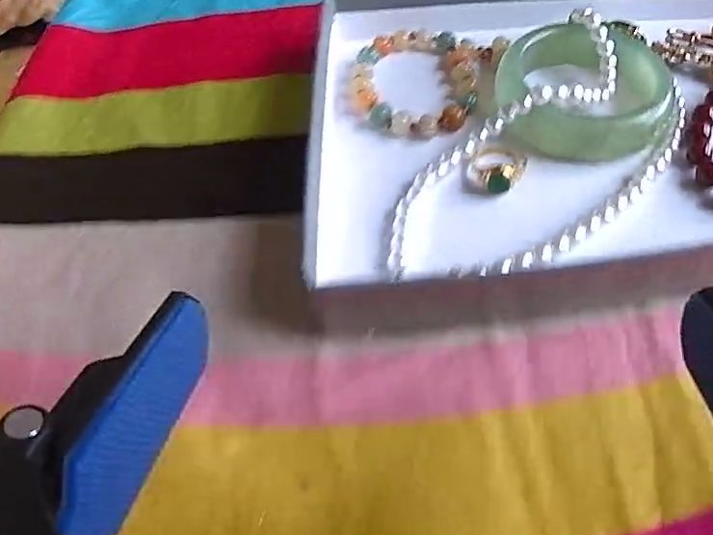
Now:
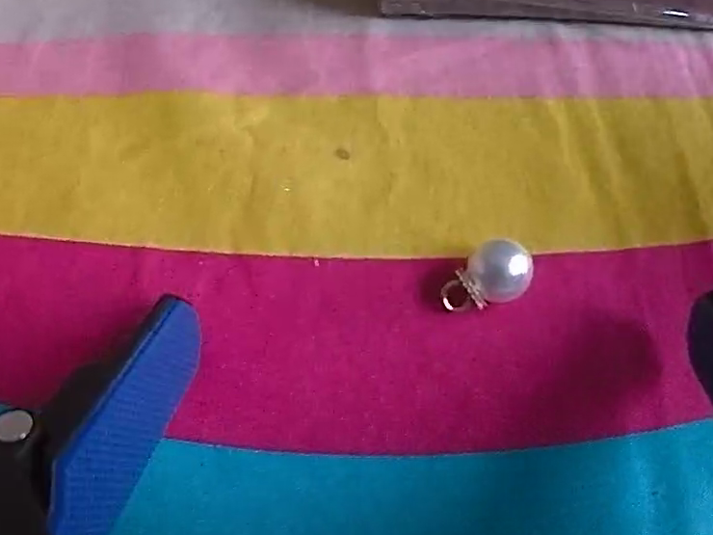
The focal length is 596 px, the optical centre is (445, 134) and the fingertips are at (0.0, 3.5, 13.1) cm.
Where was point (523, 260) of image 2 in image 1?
out of view
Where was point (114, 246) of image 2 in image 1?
out of view
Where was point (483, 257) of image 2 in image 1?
out of view
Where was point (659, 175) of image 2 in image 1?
[587, 479]
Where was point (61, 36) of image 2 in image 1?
[54, 351]
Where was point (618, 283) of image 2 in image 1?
out of view
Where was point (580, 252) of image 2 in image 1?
out of view
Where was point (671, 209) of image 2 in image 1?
[596, 510]
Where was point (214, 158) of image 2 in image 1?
[201, 488]
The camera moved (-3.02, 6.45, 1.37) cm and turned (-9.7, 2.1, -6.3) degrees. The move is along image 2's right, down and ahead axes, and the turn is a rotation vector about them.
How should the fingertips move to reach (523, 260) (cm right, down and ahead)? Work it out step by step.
In image 1: out of view, so can't triangulate
Depth by eye ≈ 12.0 cm
Right of the camera = (x - centre x) × depth / focal length = (523 - 445) × 12.0 / 596 = 1.6 cm
Down from the camera = (y - centre y) × depth / focal length = (260 - 134) × 12.0 / 596 = 2.5 cm
Offset = (right, down, depth) - fingertips = (1.6, 2.5, 12.0) - (0.0, 3.5, 13.1) = (1.6, -1.0, -1.1) cm
Would the fingertips close on that exact spot? maybe
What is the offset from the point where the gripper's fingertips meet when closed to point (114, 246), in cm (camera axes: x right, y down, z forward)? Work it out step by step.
In image 1: out of view, so can't triangulate
Depth by eye ≈ 12.3 cm
Right of the camera ≈ -7.8 cm
Down from the camera ≈ 2.6 cm
Offset = (right, down, depth) - fingertips = (-7.8, 2.6, 12.3) - (0.0, 3.5, 13.1) = (-7.8, -0.9, -0.8) cm
Would the fingertips close on that exact spot? no
